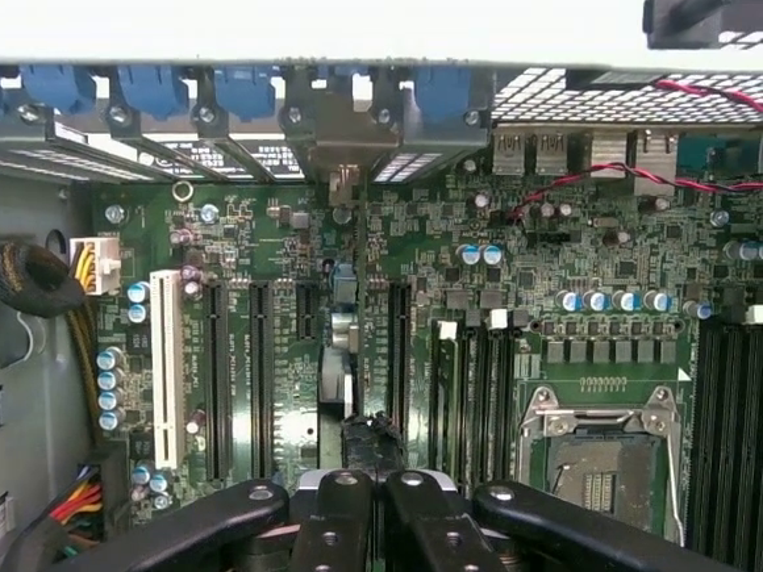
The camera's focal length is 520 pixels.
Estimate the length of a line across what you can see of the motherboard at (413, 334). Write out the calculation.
Physical size ≈ 27.5 cm
Edges: (99, 323), (700, 345)
Size in pixels = sqrt((700 - 99)^2 + (345 - 323)^2) = 601 px
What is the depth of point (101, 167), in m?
0.175
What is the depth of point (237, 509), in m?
0.094
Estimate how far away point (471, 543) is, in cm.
8.1
